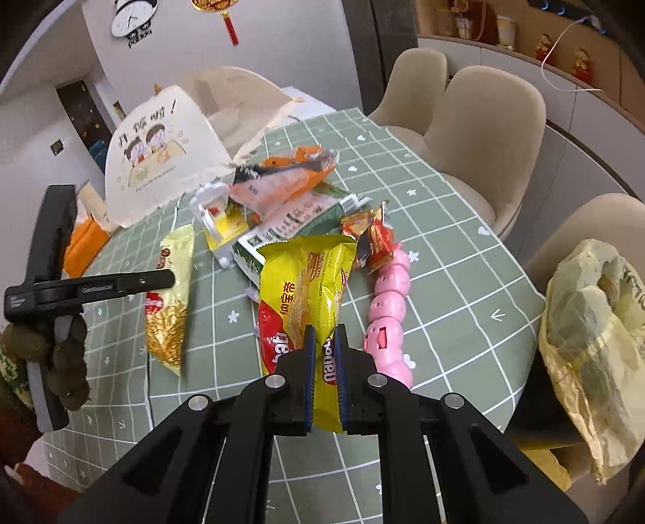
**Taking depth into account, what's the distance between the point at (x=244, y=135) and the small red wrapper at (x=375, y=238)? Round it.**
21 in

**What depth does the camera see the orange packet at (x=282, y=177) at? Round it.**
9 in

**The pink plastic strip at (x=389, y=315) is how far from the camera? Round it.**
7 in

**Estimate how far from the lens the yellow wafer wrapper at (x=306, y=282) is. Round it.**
5 in

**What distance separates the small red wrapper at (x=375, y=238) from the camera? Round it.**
9 in

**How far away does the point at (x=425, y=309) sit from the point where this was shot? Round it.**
8 in

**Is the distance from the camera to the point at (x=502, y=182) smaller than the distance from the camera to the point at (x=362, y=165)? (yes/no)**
no

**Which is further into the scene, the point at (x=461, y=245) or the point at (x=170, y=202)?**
the point at (x=170, y=202)

